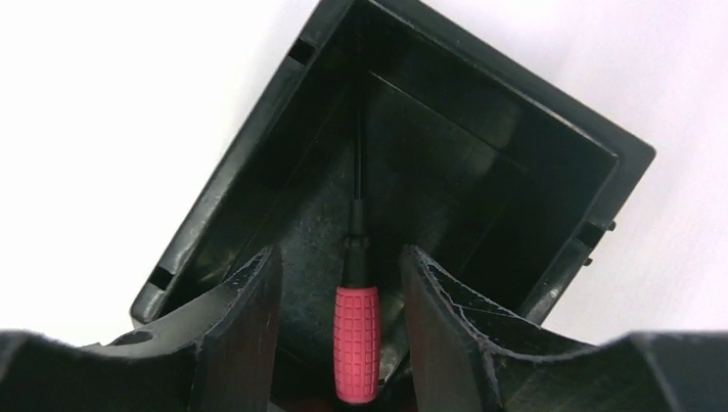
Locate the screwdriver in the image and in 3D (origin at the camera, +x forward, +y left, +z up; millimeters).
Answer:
[357,341], at (203, 3, -62)

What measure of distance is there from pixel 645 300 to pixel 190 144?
0.803 feet

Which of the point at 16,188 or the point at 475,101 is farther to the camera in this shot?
the point at 16,188

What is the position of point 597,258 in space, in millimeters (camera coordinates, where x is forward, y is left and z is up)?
(227, -118, -26)

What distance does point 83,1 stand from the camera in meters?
0.22

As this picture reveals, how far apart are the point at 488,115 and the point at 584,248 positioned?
0.226 ft

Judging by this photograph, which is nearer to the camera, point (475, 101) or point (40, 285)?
point (475, 101)

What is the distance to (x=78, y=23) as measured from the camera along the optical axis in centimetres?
21.9

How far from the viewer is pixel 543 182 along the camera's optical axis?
206mm

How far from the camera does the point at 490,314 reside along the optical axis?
89 millimetres

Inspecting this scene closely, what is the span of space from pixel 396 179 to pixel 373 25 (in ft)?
0.26

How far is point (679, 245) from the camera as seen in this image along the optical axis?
0.23 metres

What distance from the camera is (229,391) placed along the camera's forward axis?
81 millimetres

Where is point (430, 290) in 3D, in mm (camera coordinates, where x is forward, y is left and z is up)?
(102, -15, -19)

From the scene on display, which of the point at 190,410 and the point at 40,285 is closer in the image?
the point at 190,410

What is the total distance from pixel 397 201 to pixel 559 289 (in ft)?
0.30

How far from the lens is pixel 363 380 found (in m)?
0.20

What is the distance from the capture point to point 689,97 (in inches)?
8.84
